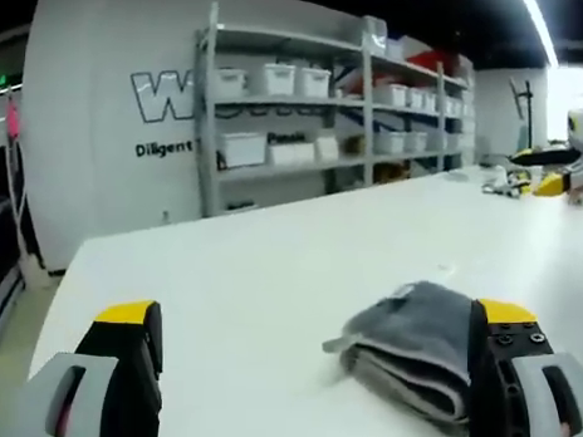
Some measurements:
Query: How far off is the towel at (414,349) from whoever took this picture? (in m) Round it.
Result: 0.2 m
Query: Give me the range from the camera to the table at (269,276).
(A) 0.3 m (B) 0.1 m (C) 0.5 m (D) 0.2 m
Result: C
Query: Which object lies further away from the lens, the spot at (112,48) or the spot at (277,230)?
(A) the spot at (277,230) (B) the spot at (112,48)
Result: B
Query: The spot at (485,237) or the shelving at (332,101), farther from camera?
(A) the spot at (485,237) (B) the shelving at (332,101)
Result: B
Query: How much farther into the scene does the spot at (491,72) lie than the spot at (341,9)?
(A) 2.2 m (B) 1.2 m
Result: B
